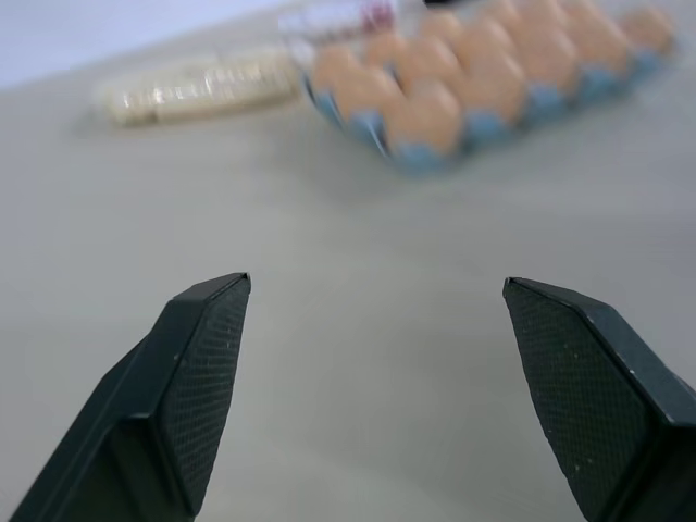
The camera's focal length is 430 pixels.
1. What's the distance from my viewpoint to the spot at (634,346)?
About 6.6 centimetres
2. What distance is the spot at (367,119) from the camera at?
About 24.5 centimetres
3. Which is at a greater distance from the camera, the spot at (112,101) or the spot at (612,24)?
The spot at (112,101)
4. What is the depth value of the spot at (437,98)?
About 23.4 centimetres
